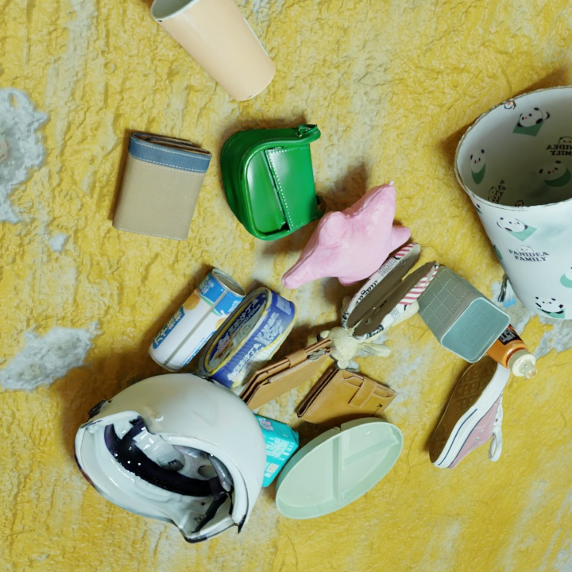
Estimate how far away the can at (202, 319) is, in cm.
92.5
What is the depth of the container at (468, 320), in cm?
107.3
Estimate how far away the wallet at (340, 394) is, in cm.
113.1
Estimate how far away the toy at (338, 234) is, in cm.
94.2
